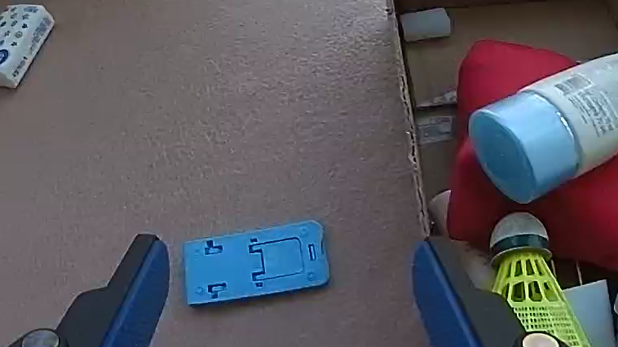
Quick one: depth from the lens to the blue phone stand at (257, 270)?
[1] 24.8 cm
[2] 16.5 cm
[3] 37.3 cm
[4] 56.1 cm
[1]
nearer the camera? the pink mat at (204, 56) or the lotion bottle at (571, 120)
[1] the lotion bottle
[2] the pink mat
[1]
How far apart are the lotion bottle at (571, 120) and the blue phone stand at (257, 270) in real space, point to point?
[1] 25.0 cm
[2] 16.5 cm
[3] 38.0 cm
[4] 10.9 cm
[2]
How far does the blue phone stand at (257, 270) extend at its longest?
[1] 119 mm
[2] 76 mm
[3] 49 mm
[2]
